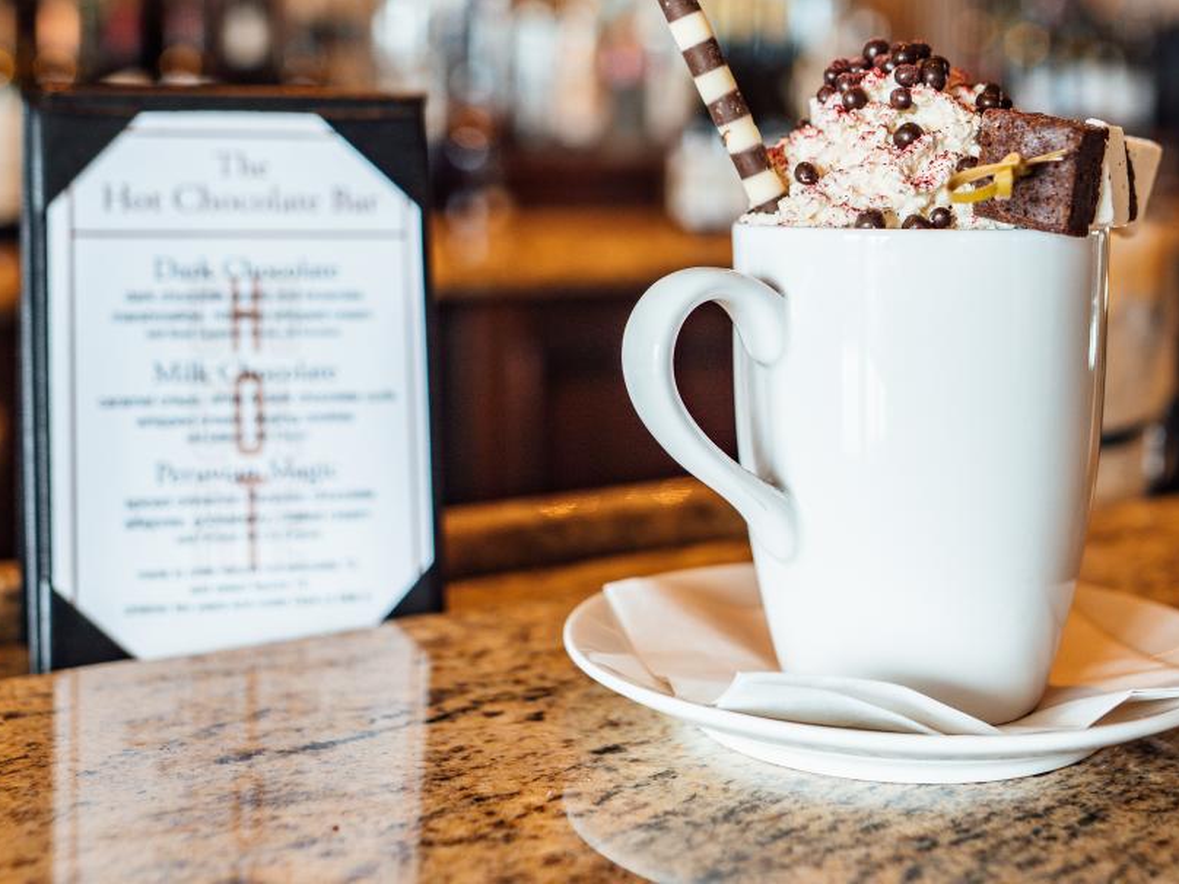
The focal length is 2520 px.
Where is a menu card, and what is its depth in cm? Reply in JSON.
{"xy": [222, 372], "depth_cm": 70.1}
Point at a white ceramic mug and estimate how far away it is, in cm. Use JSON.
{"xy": [902, 442], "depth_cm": 59.6}
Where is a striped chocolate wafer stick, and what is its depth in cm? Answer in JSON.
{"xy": [712, 82], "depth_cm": 62.9}
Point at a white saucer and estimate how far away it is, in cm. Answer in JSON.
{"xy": [914, 749], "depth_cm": 56.5}
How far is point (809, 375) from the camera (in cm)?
60.3
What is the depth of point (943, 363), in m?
0.59
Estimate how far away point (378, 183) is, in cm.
72.6
